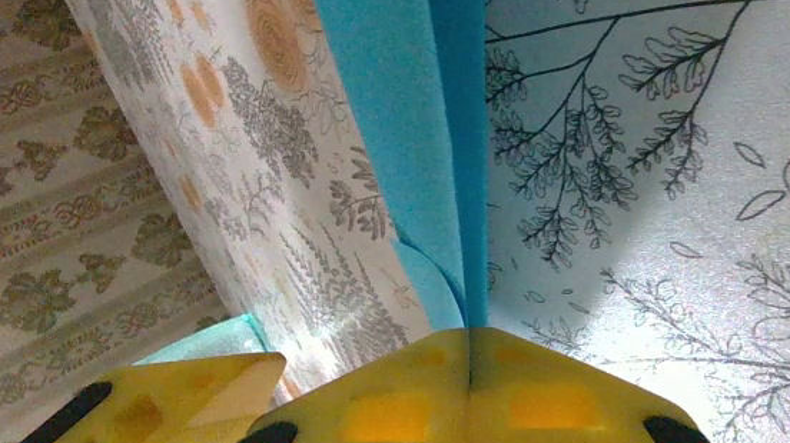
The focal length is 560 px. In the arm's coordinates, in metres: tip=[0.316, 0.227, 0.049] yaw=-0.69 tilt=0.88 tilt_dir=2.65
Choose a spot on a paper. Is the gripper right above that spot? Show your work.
Paper: at (387, 16)
Going straight down, the gripper lands at: (606, 252)
Error right in the picture: about -0.055 m
Error up in the picture: about 0.037 m
Picture right, in the arm's axes = (cos(yaw), sin(yaw)) = (cos(-0.69), sin(-0.69)) = (0.771, -0.637)
Picture up, in the arm's axes = (-sin(yaw), cos(yaw)) = (0.637, 0.771)
Move = error right * picture right + error up * picture up = -0.055 * (0.771, -0.637) + 0.037 * (0.637, 0.771) = (-0.019, 0.064) m
New position = tip + move = (0.316, 0.227) + (-0.019, 0.064) = (0.297, 0.291) m
Length of the move = sqrt((-0.019)^2 + 0.064^2) = 0.067 m
Lined up (within 0.02 m)? 0.067 >= 0.02, so no
